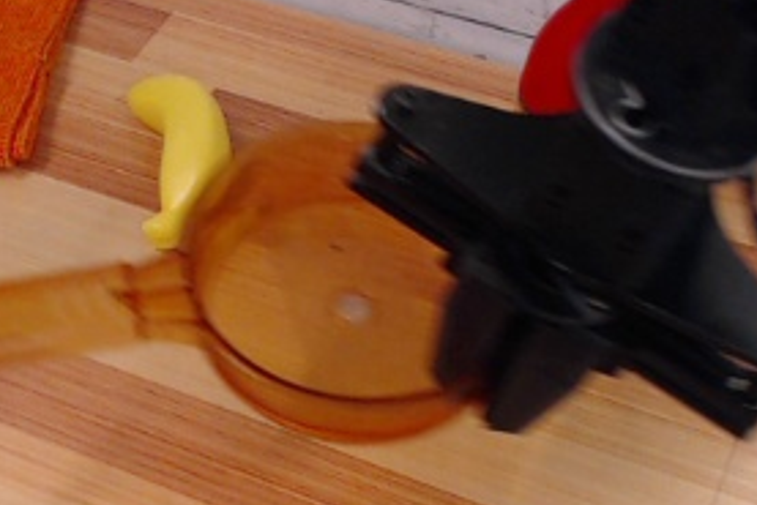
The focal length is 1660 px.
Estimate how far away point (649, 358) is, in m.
0.354
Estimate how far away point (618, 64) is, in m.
0.303
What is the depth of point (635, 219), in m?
0.319
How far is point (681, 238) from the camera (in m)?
0.344
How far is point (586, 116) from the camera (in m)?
0.301
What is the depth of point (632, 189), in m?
0.315
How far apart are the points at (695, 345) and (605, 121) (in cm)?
7.7
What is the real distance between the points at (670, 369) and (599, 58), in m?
0.080
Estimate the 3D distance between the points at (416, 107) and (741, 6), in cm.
9.2
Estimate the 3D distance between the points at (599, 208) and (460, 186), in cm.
4.7
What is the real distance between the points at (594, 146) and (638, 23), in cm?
2.8
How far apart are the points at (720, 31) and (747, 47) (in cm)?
0.6
